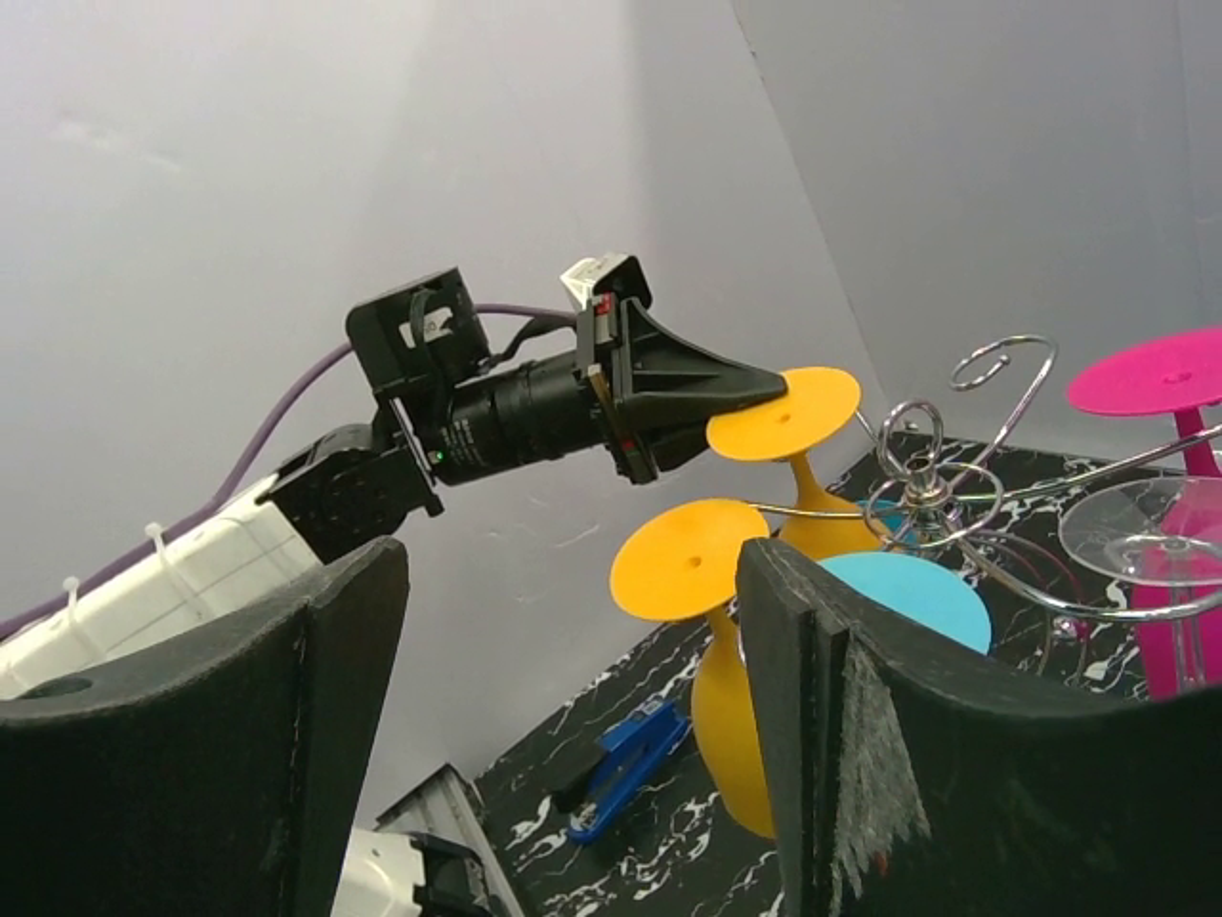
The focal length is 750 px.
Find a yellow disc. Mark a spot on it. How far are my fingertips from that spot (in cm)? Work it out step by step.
Where the fingertips would meet: pixel (571, 550), depth ≈ 14.9 cm
Yellow disc: pixel (673, 572), depth ≈ 33.5 cm
Ahead = object depth − fingertip depth = 33.5 − 14.9 = 18.6 cm
Right of the fingertips ≈ 3.5 cm
Down from the fingertips ≈ 3.1 cm
Straight-line distance = √(ahead² + right² + down²) = √(18.6² + 3.5² + 3.1²) = 19.2 cm
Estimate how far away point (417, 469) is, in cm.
41.2
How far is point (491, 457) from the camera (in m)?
0.429
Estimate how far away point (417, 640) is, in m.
0.811
